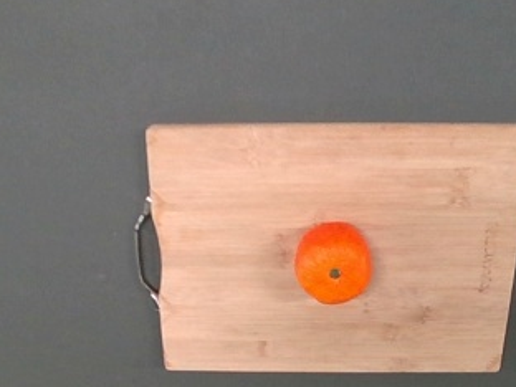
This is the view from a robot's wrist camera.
The orange at (x=333, y=260) less wide than 40 millimetres?
Nope
How far away from the viewer does the cutting board at (x=432, y=192) sit?
Approximately 562 millimetres
